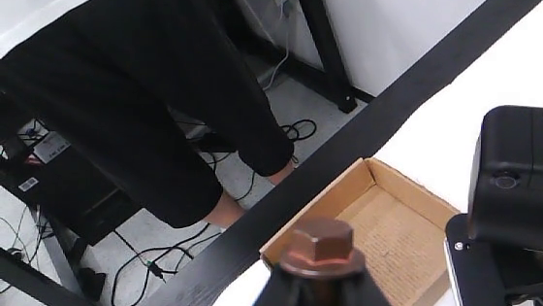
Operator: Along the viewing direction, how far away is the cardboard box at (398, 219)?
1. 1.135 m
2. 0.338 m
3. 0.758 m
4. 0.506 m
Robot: 4.
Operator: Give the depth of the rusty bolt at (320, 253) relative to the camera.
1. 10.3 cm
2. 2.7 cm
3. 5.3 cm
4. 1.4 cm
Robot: 1.
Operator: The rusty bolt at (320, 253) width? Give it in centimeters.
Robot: 1.5 cm
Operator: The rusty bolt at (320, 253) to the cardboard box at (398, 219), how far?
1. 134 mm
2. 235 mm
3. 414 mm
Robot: 3.
